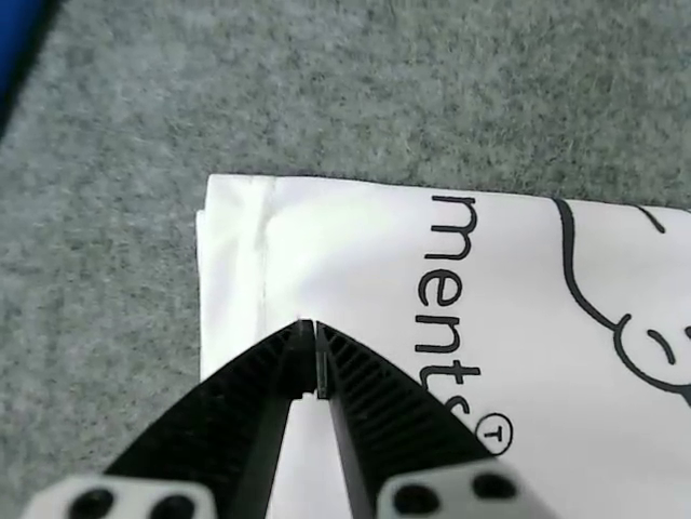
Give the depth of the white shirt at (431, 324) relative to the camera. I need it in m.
0.151
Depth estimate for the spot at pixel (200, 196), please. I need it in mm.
160
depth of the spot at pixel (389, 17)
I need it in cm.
16.0
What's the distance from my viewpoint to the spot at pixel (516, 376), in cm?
14.9
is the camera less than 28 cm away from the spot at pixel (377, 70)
yes
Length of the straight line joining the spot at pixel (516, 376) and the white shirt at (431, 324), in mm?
30
